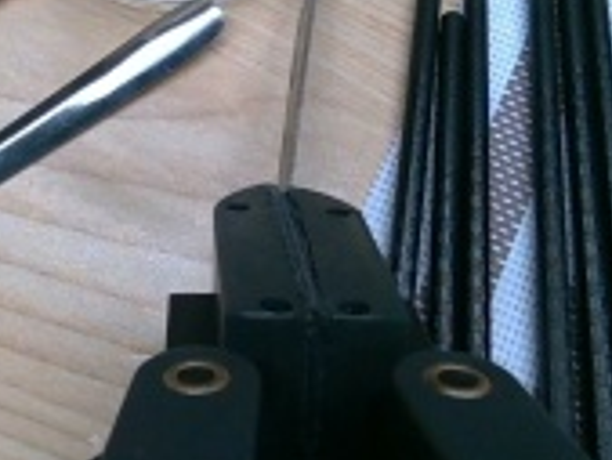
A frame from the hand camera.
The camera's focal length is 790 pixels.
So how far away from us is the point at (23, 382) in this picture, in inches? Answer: The point at (23, 382) sits about 5 inches away.
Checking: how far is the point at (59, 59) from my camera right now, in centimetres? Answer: 14 centimetres or so.
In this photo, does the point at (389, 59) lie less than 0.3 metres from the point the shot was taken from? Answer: Yes
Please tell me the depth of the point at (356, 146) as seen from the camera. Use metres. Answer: Estimated at 0.15 metres.
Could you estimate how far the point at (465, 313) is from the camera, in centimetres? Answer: 13 centimetres from the camera.
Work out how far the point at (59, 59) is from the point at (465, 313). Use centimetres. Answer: Approximately 9 centimetres.
